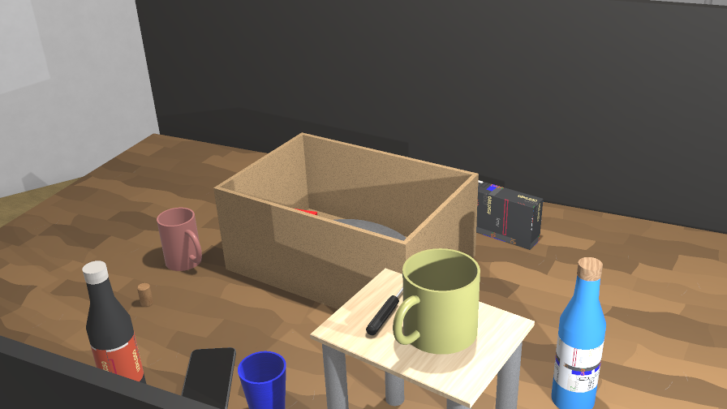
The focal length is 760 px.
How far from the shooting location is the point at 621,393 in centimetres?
109.2

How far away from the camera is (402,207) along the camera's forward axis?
1448 mm

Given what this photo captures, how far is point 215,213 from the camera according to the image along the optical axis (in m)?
1.589

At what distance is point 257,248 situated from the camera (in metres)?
1.331

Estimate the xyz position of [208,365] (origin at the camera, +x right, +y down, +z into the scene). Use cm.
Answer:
(-23.6, 24.6, 116.6)

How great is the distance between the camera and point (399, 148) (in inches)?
67.23

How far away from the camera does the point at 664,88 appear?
55.22 inches

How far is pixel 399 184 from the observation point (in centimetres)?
142.6

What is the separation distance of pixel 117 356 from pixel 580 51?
38.39 inches

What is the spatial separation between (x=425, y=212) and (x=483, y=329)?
540 mm

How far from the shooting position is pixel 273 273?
133.7 centimetres

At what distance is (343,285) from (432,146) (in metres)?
0.522

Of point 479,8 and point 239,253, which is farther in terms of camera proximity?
point 479,8

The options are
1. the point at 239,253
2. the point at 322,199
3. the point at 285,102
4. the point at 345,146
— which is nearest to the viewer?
the point at 239,253

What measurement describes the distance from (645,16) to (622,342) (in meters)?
0.581

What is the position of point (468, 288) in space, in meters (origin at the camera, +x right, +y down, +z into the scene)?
(0.114, 0.091, 0.829)

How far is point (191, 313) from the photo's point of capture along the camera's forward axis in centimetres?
129.4

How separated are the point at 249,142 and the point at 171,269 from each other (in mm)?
552

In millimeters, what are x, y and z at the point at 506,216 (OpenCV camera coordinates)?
(266, 22, 1421)

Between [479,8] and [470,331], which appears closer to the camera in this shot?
[470,331]

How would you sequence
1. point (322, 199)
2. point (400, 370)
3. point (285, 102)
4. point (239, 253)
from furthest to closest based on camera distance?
point (285, 102), point (322, 199), point (239, 253), point (400, 370)

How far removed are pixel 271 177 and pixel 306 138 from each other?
0.114m

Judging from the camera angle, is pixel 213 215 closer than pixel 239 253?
No
